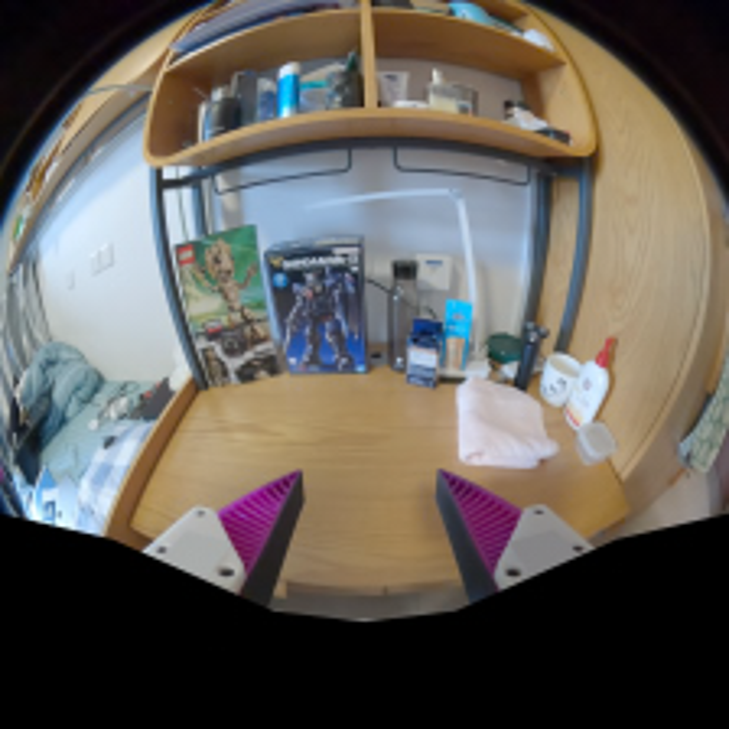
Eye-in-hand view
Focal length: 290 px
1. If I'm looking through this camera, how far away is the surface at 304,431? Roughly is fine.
53 cm
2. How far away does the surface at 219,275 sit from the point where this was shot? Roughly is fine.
54 cm
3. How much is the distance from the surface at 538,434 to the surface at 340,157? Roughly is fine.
74 cm
